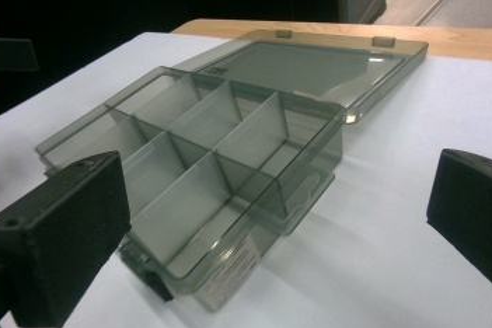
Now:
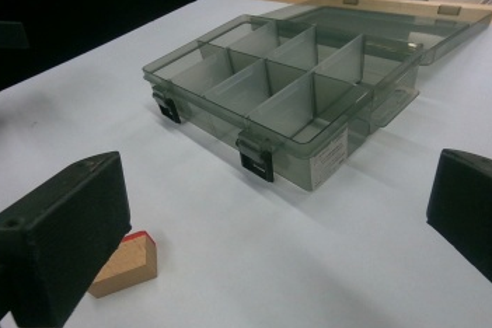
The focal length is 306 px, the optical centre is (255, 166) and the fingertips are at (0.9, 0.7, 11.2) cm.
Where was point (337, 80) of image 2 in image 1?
[239, 164]
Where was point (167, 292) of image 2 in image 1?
out of view
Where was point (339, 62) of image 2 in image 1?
[250, 131]
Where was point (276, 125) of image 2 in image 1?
[178, 217]
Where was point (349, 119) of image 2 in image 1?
[250, 224]
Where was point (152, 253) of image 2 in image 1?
out of view
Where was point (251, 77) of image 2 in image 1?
[155, 154]
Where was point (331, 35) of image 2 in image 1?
[248, 91]
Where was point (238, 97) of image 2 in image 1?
[141, 180]
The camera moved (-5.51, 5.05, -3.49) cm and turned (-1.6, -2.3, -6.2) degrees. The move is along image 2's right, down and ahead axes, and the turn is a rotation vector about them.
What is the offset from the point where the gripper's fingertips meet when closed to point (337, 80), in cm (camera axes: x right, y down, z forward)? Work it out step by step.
Match in image 1: (239, 164)
Lens distortion: small
With the camera's turn undone = (239, 164) rotated by (1.6, 2.3, 6.2) degrees = (252, 154)
Parallax in x = 252 − 337 = -85 px
Pixels from centre = 252 − 255 = -3 px
Depth = (focal length × move right − pixels from centre × move ahead) / parallax = (306 × (-5.51) − (-3) × (-3.49)) / (-85) = (-1686.06 − 10.47) / (-85) = -1696.53 / (-85) = 20.0 cm
Right of the camera = (x − centre x) × depth / focal length = (337 − 255) × 20.0 / 306 = 5.4 cm
Down from the camera = (y − centre y) × depth / focal length = (80 − 166) × 20.0 / 306 = -5.6 cm
From the fingertips = (right, down, depth) − fingertips = (5.4, -5.6, 20.0) − (0.9, 0.7, 11.2) = (4.5, -6.3, 8.8) cm
Between the fingers? no
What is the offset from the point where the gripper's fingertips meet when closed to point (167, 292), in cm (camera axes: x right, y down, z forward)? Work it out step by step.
Match in image 1: out of view, so can't triangulate
Depth ≈ 16.1 cm
Right of the camera = (x − centre x) × depth / focal length = (167 − 255) × 16.1 / 306 = -4.6 cm
Down from the camera = (y − centre y) × depth / focal length = (292 − 166) × 16.1 / 306 = 6.6 cm
From the fingertips = (right, down, depth) − fingertips = (-4.6, 6.6, 16.1) − (0.9, 0.7, 11.2) = (-5.5, 5.9, 4.9) cm
Between the fingers? no
